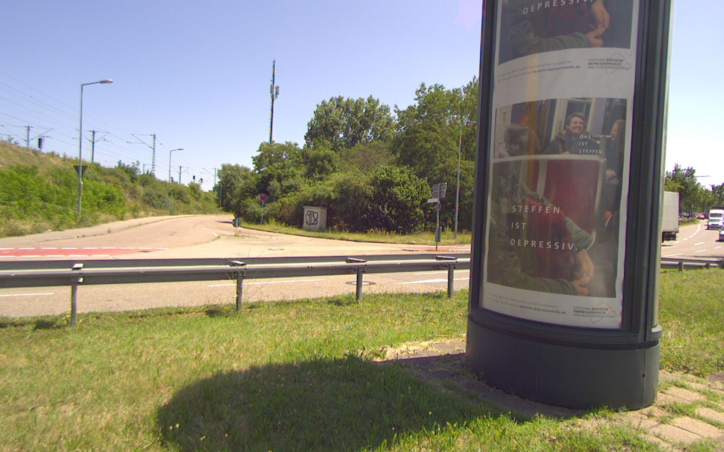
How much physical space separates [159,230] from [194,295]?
2256 cm

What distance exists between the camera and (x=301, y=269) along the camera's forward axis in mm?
7461

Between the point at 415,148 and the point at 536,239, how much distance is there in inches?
1693

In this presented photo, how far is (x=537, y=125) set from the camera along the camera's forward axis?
349cm

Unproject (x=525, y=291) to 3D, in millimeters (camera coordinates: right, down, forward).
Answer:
(1244, 481, 3575)

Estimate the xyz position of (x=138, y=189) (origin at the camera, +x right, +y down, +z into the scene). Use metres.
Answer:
(-29.12, -4.54, 59.96)

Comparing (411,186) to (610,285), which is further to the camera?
(411,186)

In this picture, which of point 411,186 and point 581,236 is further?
point 411,186

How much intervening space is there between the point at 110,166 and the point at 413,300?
2468 inches

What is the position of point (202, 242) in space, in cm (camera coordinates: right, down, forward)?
(-781, 78, 2268)

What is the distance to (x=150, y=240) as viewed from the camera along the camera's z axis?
2272 cm

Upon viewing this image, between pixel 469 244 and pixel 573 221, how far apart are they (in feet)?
3.02

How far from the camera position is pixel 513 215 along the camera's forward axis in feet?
12.1

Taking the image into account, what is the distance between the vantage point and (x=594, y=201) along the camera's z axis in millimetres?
3440

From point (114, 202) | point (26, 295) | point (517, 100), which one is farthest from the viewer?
point (114, 202)

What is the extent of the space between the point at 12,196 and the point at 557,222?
103 feet

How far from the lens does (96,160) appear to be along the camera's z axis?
58.0m

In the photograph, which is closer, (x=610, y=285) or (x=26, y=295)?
(x=610, y=285)

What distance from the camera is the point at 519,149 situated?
3665 millimetres

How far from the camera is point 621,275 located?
3.41 m

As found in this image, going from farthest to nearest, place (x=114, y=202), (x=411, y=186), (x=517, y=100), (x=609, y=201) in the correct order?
(x=114, y=202)
(x=411, y=186)
(x=517, y=100)
(x=609, y=201)

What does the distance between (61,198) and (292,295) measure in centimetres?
3049

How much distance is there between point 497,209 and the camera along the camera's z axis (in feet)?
12.5
